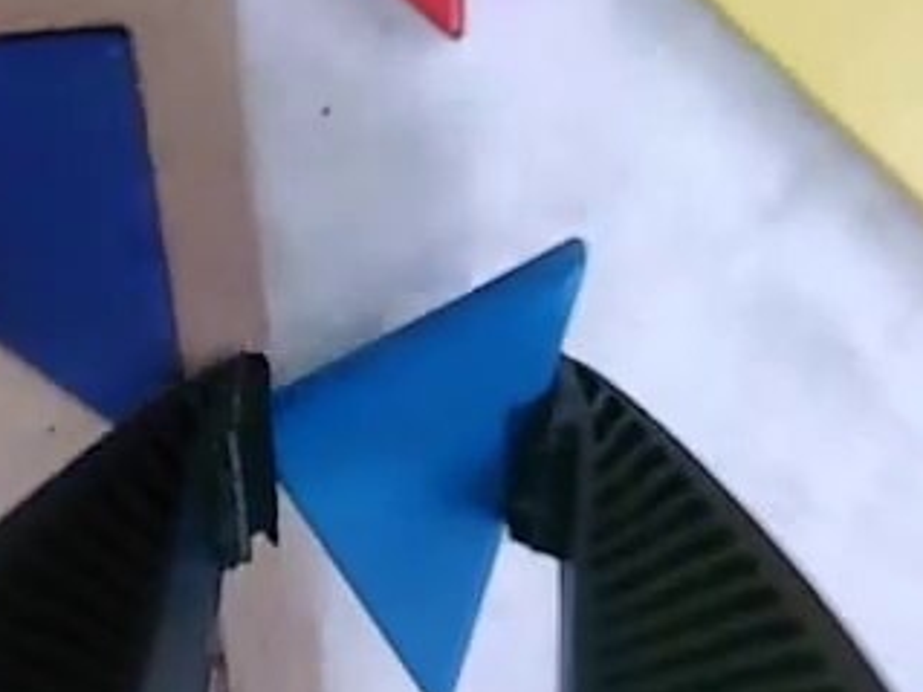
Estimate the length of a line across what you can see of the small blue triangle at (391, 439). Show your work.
Actual size ≈ 2.4 cm
Endpoints: (273, 401), (507, 477)
Apparent size = √((507 - 273)² + (477 - 401)²) = 246 px
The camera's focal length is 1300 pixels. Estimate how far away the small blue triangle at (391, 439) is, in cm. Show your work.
Depth = focal length × actual size / apparent size = 1300 × 2.4 / 246 = 12.7 cm
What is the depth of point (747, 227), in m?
0.134
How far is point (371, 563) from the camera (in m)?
0.129
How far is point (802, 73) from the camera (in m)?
0.123
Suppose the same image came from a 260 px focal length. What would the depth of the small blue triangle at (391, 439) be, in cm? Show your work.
Depth = focal length × actual size / apparent size = 260 × 2.4 / 246 = 2.5 cm
